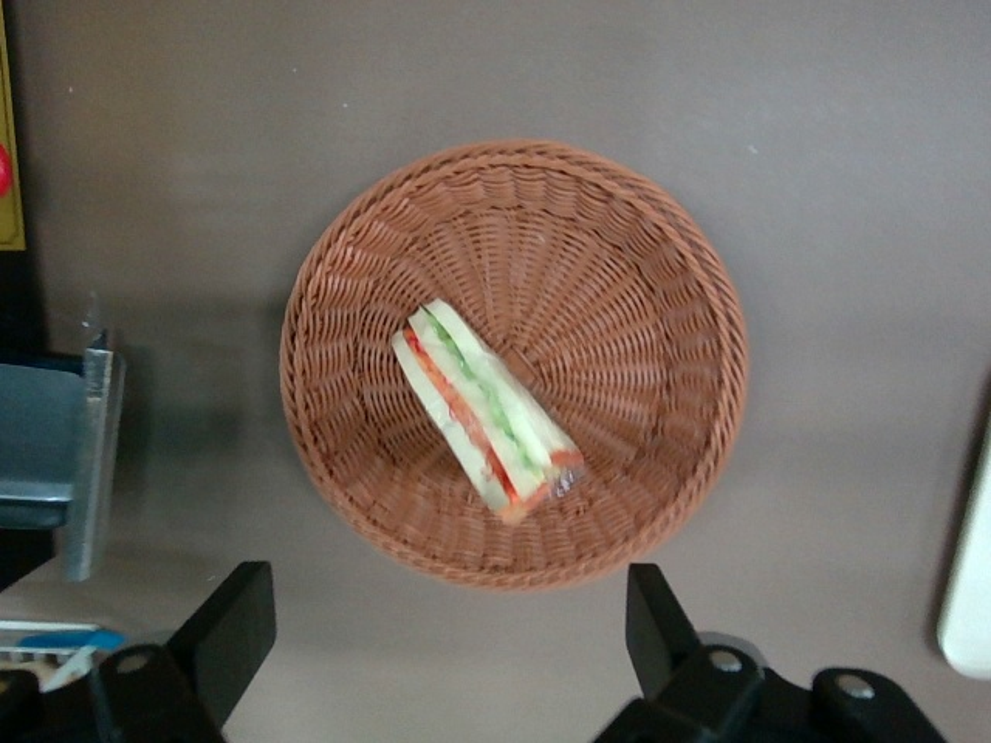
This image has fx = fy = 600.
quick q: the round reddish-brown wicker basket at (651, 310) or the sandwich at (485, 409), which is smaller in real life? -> the sandwich
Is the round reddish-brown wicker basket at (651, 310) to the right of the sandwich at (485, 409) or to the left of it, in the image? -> right
